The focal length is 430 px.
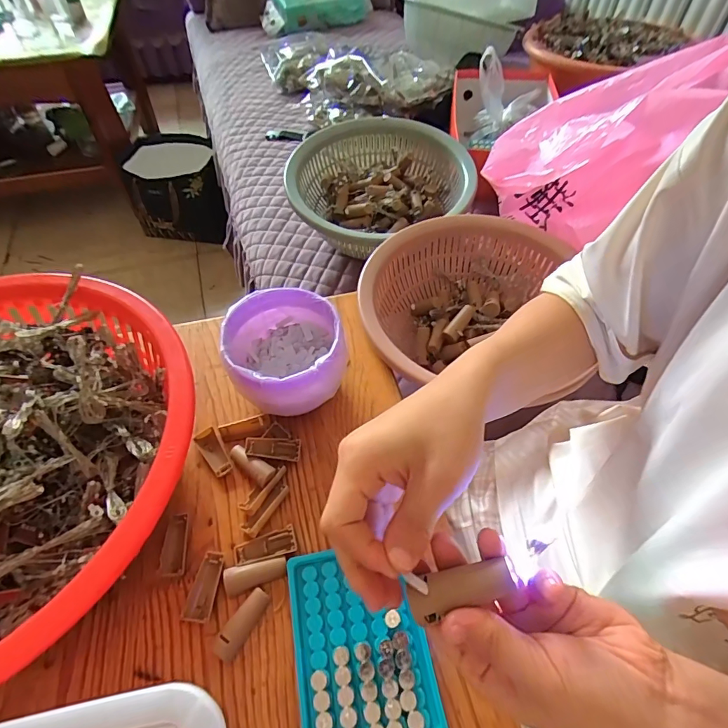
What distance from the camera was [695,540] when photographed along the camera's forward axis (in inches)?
9.03

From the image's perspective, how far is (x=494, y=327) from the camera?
55.2 cm

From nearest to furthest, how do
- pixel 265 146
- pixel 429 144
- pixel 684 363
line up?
pixel 684 363
pixel 429 144
pixel 265 146

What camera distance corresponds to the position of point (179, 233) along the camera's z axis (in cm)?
141.7

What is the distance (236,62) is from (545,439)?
1.299m

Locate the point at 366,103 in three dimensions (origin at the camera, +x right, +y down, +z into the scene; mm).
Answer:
(5, -529, 875)

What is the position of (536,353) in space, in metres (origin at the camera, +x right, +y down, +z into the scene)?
(0.119, -0.008, 0.298)

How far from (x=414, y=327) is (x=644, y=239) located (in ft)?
1.138

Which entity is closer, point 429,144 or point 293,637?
point 293,637

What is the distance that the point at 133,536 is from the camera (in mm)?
265

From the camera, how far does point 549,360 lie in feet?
1.022

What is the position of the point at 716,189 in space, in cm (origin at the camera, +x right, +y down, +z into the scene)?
(19.1, -9.5, 23.3)

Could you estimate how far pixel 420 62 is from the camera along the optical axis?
902 mm

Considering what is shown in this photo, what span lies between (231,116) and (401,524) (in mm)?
1136

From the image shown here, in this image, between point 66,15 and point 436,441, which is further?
point 66,15

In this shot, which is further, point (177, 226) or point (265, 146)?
point (177, 226)

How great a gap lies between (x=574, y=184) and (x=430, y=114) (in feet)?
1.527

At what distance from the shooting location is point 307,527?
37.4cm

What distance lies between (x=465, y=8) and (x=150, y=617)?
115.3 cm

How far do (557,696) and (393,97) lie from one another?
3.042 feet

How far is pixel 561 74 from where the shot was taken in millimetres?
819

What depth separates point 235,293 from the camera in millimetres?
1313

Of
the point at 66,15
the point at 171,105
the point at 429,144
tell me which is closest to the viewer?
the point at 429,144
